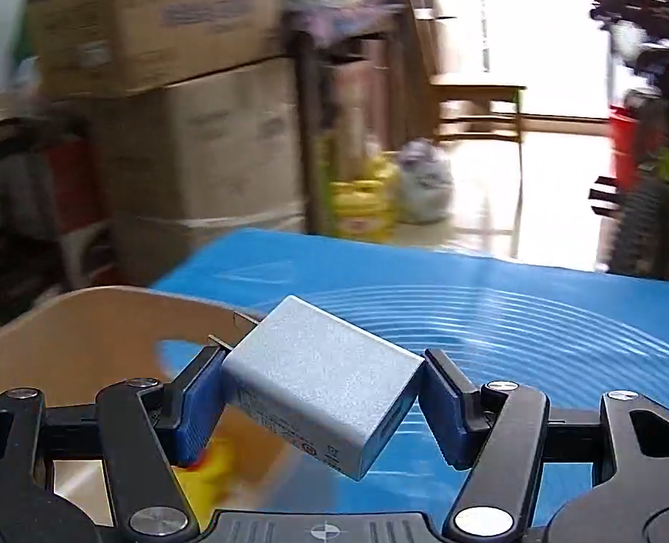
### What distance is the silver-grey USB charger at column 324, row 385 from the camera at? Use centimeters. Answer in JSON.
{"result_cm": 12.2}

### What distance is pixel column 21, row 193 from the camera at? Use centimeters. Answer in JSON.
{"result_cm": 105.8}

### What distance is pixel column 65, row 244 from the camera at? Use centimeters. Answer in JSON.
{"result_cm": 108.0}

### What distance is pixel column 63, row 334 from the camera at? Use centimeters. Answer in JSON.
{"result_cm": 32.0}

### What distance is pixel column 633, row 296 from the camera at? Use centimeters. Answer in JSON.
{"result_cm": 48.2}

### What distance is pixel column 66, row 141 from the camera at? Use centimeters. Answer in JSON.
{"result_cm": 103.3}

